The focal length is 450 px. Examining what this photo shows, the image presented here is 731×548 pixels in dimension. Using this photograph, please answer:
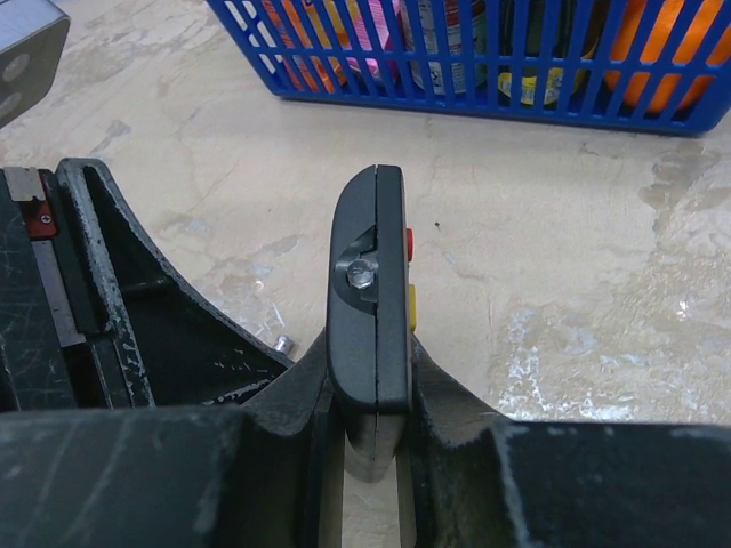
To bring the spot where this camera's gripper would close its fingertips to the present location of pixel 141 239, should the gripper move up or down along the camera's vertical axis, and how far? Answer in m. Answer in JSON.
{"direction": "up", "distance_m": 0.030}

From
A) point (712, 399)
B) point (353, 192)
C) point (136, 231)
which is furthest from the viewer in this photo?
point (712, 399)

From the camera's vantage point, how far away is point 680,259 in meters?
0.246

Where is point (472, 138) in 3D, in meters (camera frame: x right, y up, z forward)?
(0.070, 0.102, 0.321)

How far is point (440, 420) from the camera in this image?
0.072 metres

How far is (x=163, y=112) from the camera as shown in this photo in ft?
1.384

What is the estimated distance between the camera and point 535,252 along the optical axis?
268 mm

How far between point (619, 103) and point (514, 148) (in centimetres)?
6.7

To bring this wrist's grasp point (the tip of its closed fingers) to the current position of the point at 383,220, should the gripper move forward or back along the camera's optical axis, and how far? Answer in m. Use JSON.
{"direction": "back", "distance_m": 0.068}

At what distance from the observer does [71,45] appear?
52.9 centimetres

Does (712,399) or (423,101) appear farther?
(423,101)

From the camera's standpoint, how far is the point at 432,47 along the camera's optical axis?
0.290m

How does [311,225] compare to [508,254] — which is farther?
[311,225]

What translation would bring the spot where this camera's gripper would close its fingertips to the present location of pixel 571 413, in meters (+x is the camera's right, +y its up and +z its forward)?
(0.100, -0.049, 0.074)

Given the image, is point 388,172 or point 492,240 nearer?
point 388,172

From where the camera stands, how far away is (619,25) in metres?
0.229

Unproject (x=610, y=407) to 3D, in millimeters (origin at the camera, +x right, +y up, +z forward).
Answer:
(117, -62, 221)

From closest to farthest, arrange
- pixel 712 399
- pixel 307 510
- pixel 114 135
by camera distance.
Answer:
pixel 307 510, pixel 712 399, pixel 114 135

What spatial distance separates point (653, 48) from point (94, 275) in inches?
11.09

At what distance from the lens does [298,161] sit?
13.77 inches

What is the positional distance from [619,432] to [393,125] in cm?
33.8

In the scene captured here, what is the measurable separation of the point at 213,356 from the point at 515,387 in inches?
6.24

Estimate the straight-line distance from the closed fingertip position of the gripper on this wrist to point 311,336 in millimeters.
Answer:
133

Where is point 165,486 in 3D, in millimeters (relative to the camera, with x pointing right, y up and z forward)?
(-14, -14, 31)

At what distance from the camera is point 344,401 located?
0.074m

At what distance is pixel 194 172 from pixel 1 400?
311 millimetres

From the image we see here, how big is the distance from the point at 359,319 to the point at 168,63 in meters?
0.497
